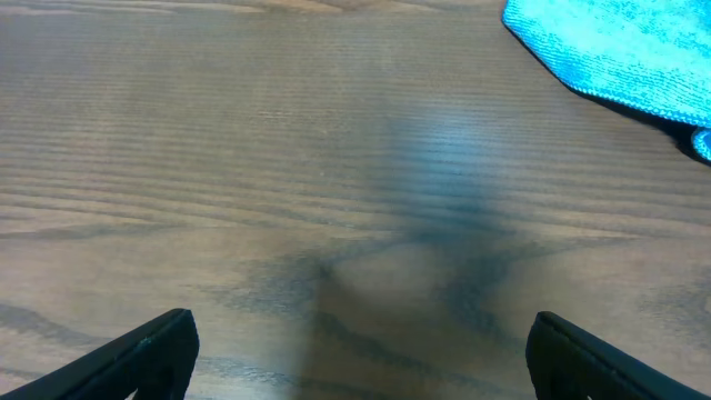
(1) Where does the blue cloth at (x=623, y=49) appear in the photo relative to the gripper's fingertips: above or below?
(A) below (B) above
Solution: (B) above
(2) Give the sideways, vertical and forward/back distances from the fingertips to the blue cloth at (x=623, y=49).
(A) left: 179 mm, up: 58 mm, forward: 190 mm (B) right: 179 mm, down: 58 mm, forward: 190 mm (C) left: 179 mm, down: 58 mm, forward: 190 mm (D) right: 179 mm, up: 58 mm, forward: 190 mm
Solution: (D) right: 179 mm, up: 58 mm, forward: 190 mm
